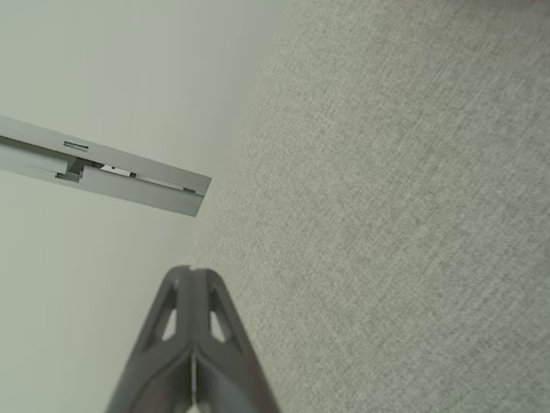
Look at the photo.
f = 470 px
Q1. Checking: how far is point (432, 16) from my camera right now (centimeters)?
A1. 21.8

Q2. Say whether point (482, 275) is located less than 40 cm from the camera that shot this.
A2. yes

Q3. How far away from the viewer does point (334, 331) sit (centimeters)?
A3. 21.6

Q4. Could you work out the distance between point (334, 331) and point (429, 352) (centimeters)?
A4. 5.1

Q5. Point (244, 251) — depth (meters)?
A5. 0.319

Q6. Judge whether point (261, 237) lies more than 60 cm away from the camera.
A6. no

